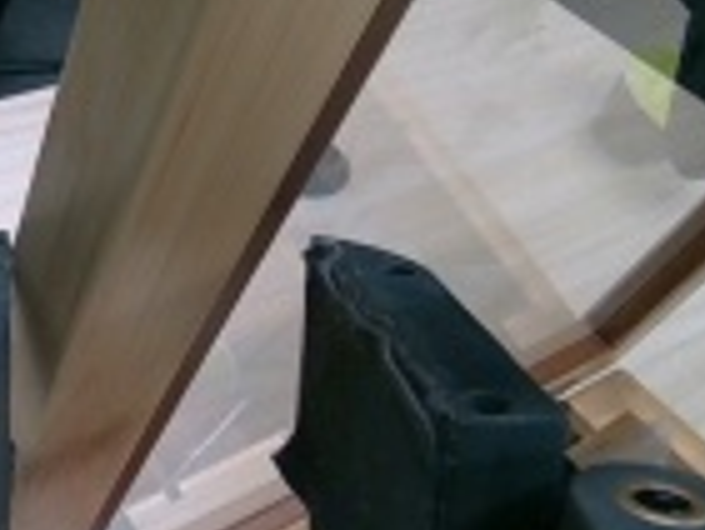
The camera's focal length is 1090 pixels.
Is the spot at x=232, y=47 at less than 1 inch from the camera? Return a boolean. false
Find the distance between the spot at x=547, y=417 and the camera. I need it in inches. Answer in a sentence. Looking through the camera, the spot at x=547, y=417 is about 3.1 inches away.
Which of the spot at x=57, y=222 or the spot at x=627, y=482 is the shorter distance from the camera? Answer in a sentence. Checking the spot at x=57, y=222 against the spot at x=627, y=482, the one with less depth is the spot at x=627, y=482.
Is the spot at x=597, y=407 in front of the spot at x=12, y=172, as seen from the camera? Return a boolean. true
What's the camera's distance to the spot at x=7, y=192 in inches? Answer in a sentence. The spot at x=7, y=192 lies at roughly 16.6 inches from the camera.
